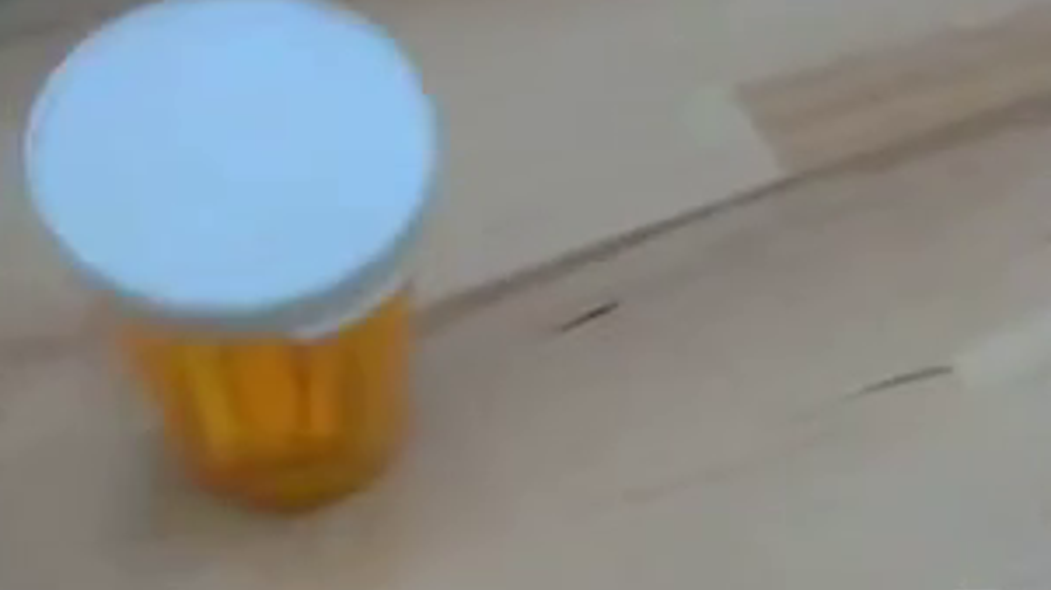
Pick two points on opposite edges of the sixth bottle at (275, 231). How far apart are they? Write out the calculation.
Physical size ≈ 3.9 cm
Opposite edges: (127, 316), (437, 140)
Size in pixels = √((437 - 127)² + (316 - 140)²) = 356 px
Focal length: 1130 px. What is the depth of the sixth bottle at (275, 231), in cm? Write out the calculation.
Distance from the camera = focal length × physical size / size in pixels = 1130 × 3.9 / 356 = 12.4 cm
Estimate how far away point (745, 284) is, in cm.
20.3
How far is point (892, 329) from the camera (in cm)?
20.2
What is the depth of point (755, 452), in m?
0.189
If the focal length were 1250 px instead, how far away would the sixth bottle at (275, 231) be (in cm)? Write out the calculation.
Distance from the camera = focal length × physical size / size in pixels = 1250 × 3.9 / 356 = 13.7 cm
